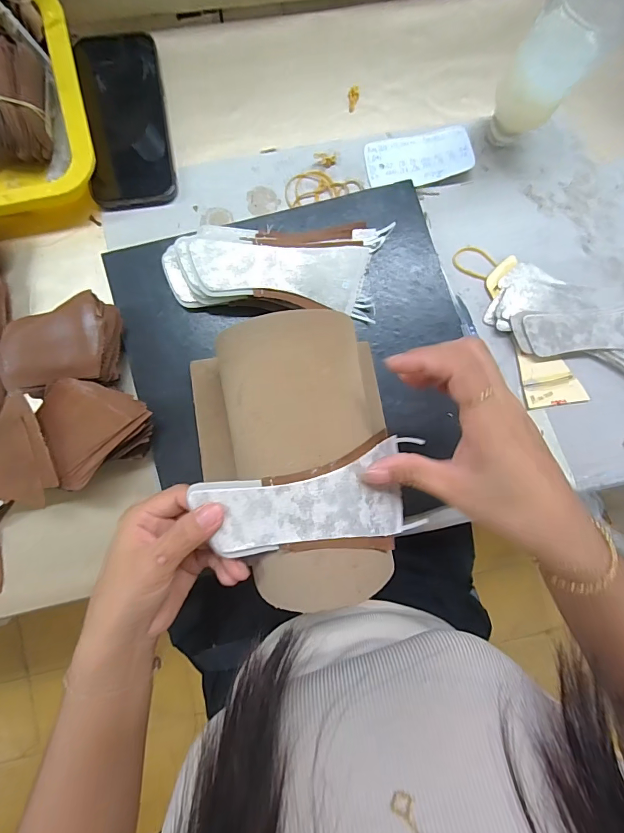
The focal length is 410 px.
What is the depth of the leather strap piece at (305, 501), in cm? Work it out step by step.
Edges: (186, 501), (423, 443)
Real size ≈ 15.5 cm
Size in pixels = sqrt((423 - 186)^2 + (501 - 443)^2) = 244 px
Depth = focal length * real size / size in pixels = 410 * 15.5 / 244 = 26.0 cm
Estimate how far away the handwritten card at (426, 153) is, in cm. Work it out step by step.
Edges: (366, 170), (473, 149)
Real size ≈ 10.8 cm
Size in pixels = sqrt((473 - 366)^2 + (170 - 149)^2) = 109 px
Depth = focal length * real size / size in pixels = 410 * 10.8 / 109 = 40.6 cm
